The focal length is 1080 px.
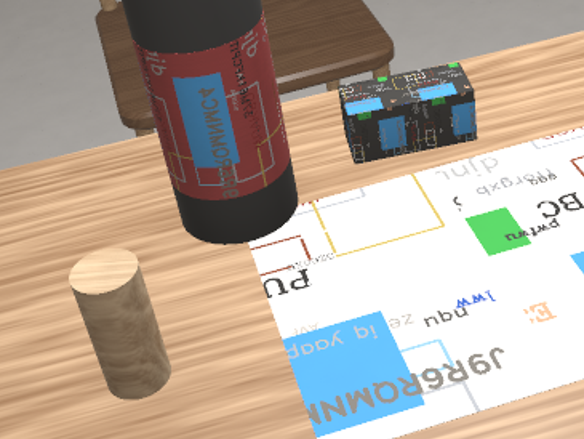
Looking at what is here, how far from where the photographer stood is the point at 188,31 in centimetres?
66.8

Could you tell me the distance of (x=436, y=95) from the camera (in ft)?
2.62

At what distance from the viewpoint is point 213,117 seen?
0.71 m

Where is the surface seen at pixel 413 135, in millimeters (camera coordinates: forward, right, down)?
(815, 92, -64)

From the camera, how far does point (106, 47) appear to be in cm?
180.5

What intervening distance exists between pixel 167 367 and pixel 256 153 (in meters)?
0.16

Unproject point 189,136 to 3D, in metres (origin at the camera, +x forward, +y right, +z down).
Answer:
(0.718, -0.068, -0.055)

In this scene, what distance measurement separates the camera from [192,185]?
746 mm

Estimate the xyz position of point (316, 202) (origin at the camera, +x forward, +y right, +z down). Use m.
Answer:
(0.794, 0.018, -0.013)

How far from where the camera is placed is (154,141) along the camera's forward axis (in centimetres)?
89.6

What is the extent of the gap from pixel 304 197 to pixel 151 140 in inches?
6.56

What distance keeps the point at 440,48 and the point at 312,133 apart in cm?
175.5

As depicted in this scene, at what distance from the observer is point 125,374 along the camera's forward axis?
0.65 meters

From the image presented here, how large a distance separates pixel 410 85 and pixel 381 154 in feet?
0.19

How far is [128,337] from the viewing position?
63.5 cm

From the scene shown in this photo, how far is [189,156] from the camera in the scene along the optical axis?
72.9 cm
